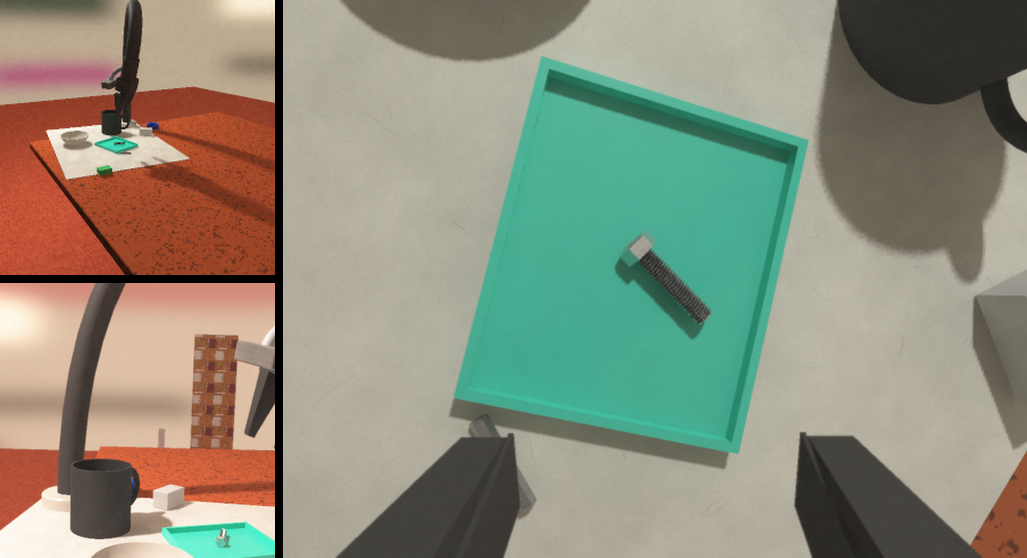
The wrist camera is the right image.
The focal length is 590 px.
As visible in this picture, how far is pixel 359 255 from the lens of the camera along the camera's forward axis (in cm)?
20.9

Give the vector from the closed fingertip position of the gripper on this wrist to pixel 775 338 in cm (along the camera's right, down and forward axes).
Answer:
(4.9, -0.5, 14.8)

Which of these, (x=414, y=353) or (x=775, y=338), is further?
(x=775, y=338)

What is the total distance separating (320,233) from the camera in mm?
207

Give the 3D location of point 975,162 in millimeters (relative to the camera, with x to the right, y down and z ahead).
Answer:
(142, -52, 261)

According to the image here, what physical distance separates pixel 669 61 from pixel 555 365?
12.7cm

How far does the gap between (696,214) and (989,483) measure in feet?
0.584

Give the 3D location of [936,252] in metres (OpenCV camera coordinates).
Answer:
(0.122, -0.012, 0.256)

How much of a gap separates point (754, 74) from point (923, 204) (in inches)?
3.66

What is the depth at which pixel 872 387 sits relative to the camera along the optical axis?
249mm

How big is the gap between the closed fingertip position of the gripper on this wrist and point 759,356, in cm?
14.1

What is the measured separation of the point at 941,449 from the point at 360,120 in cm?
26.9

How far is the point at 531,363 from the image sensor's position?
21.8 centimetres

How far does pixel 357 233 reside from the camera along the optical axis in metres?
0.209

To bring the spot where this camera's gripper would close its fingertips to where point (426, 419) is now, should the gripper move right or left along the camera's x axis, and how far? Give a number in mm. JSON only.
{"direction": "left", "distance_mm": 83}

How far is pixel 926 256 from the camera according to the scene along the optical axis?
0.255 metres

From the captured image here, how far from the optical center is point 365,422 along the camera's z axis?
209 mm

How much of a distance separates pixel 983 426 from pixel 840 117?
149 mm

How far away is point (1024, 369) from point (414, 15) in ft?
0.924

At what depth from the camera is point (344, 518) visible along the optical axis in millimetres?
207

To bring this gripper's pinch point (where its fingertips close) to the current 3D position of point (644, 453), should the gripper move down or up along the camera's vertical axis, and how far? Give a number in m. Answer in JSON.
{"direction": "down", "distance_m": 0.038}

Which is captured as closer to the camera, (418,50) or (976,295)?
(418,50)

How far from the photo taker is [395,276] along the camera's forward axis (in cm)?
21.2

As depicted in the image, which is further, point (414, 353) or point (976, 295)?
point (976, 295)

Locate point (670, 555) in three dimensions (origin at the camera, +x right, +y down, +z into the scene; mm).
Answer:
(6, 109, 230)
